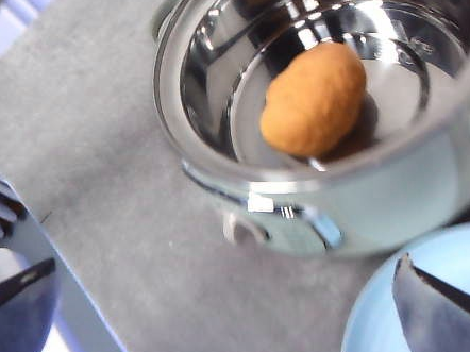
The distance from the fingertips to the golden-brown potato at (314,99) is 21.6 centimeters.
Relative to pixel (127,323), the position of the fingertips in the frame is higher.
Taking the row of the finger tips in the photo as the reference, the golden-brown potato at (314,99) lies above it.
